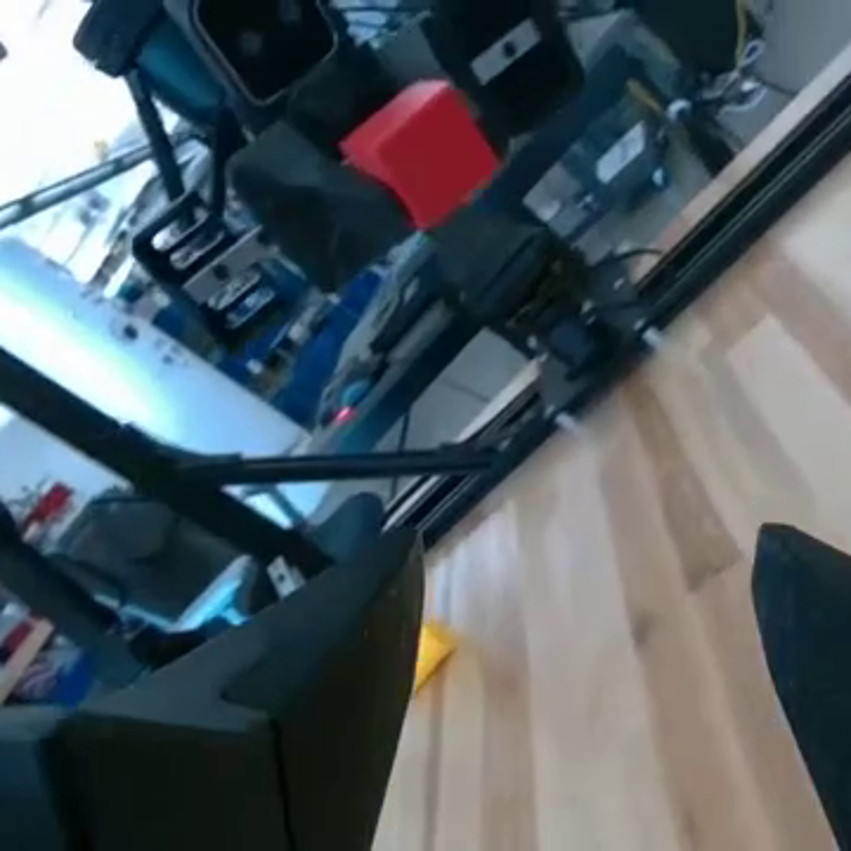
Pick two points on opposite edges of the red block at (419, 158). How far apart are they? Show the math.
Real size ≈ 3.4 cm
Edge pixels: (388, 186), (472, 113)
Apparent size = √((472 - 388)² + (186 - 113)²) = 111 px
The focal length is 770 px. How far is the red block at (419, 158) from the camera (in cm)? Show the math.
Distance from the camera = focal length × real size / apparent size = 770 × 3.4 / 111 = 23.6 cm
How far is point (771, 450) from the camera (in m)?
0.46
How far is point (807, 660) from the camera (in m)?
0.09
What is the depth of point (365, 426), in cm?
112.9
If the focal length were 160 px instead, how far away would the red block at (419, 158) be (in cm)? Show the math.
Distance from the camera = focal length × real size / apparent size = 160 × 3.4 / 111 = 4.9 cm
